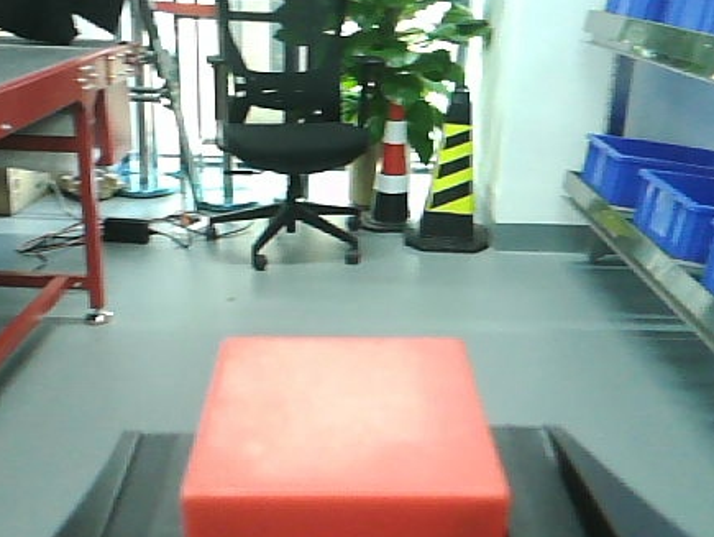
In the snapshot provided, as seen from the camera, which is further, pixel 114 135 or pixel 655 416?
pixel 114 135

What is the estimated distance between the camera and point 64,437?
73.77 inches

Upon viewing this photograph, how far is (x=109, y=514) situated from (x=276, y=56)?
3.272 metres

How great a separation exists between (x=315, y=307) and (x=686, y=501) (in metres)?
1.241

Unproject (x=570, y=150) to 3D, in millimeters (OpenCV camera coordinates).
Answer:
(774, -431, 2986)

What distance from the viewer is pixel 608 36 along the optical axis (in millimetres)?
2515

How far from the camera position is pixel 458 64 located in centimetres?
336.4

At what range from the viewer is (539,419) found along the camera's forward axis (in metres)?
2.005

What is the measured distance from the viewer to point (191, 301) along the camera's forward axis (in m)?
2.625

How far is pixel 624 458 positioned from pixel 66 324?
5.291 feet

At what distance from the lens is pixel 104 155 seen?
252.2cm

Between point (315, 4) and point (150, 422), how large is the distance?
1.863 meters

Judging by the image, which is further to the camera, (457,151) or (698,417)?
(457,151)

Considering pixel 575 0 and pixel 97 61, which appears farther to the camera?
pixel 575 0

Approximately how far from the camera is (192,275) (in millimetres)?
2836

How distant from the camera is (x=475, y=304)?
8.696 ft

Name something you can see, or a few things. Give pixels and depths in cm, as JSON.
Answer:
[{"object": "shelf", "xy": [693, 314], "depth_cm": 182.4}, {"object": "floor", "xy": [512, 298], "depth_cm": 271.4}, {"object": "block", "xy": [347, 504], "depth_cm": 8.0}, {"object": "red-white cone", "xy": [393, 166], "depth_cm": 332.7}, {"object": "chair", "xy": [291, 110], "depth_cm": 321.6}, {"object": "yellow-black cone", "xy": [450, 183], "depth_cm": 310.5}]

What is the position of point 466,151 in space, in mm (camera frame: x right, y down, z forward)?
(412, -439, 3062)
